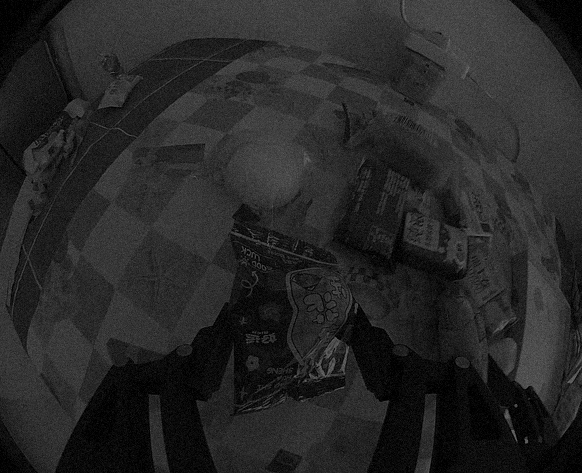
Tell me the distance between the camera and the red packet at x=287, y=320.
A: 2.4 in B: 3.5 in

B

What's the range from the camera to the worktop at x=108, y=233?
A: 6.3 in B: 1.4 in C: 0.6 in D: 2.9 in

A

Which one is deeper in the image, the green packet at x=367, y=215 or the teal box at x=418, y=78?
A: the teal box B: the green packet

A

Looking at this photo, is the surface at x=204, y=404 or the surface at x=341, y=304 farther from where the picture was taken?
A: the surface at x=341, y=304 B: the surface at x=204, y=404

B

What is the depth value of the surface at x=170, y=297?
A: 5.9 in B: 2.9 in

A

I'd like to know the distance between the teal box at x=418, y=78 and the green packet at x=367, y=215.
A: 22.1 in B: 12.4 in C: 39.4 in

B

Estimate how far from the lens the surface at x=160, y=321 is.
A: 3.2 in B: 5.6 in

B

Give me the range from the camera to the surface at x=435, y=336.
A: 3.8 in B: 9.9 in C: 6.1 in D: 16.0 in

C

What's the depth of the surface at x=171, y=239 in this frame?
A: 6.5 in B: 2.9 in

A

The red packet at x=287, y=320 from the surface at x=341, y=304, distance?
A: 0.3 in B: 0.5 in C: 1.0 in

C

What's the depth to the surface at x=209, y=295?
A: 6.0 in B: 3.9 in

A

